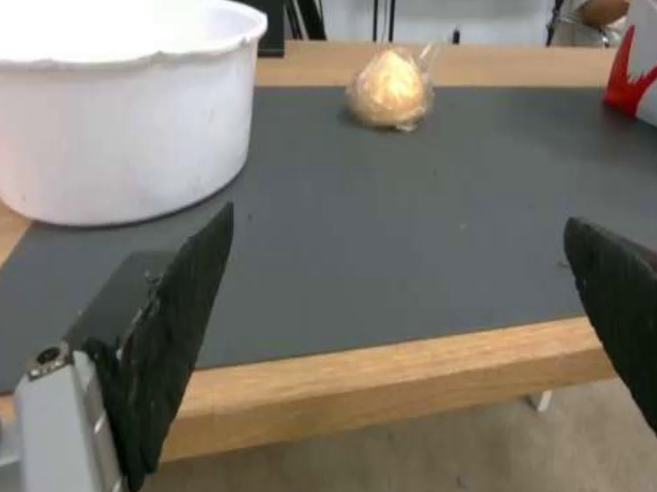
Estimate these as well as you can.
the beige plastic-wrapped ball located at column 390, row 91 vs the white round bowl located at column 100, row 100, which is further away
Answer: the beige plastic-wrapped ball
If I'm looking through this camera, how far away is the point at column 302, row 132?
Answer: 18.2 inches
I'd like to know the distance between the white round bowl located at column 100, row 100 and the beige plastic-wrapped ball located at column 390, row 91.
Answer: 10.9 inches
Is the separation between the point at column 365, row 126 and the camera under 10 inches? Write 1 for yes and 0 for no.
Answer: 0
